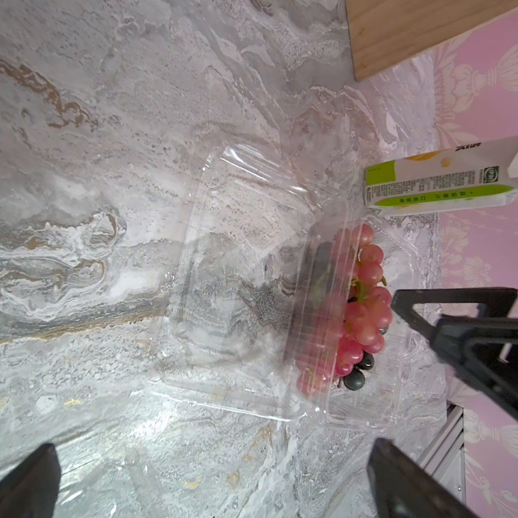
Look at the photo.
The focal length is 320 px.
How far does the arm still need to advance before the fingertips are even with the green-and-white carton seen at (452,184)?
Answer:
About 0.235 meters.
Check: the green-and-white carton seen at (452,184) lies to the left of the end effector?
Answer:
No.
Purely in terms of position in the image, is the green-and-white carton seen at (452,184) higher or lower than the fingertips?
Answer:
Higher.
